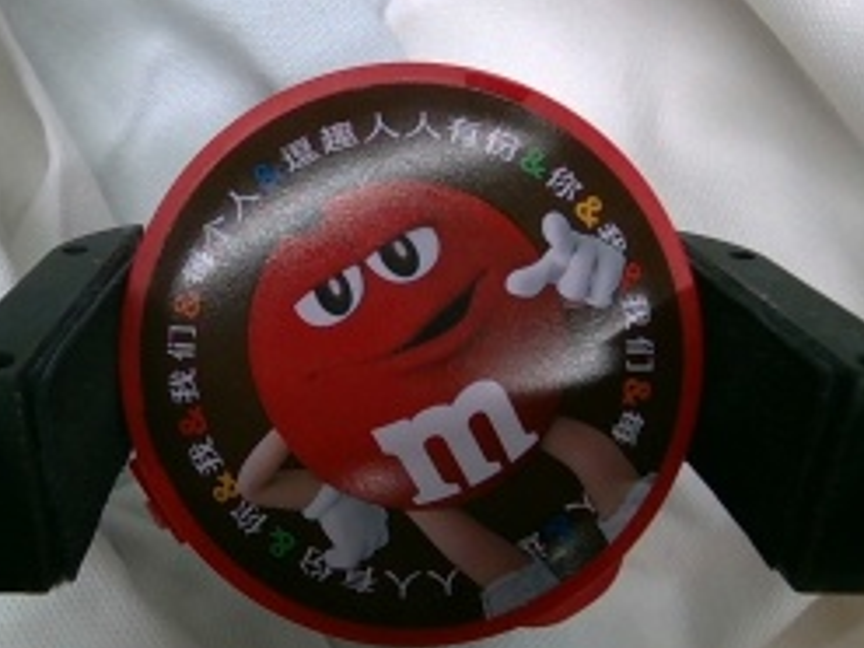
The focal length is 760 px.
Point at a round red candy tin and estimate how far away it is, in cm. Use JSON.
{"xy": [414, 309], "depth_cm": 7.8}
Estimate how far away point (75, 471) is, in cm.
7.5
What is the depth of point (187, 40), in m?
0.161
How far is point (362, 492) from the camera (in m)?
0.078
